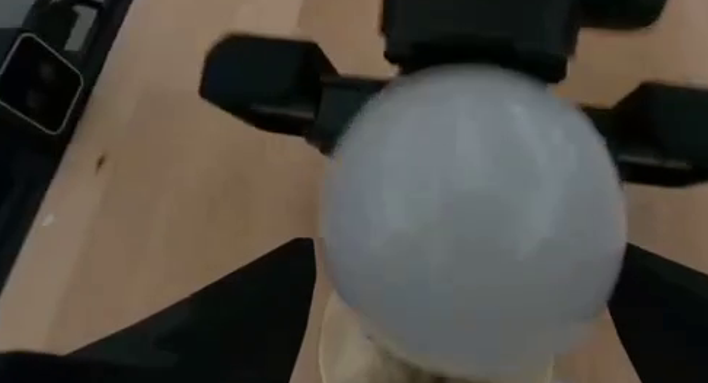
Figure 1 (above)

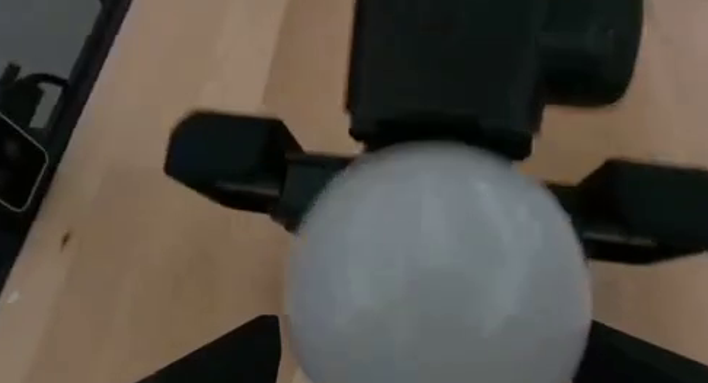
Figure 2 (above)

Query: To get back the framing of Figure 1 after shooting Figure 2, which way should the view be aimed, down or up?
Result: down
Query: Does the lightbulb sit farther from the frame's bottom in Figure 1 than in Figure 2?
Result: yes
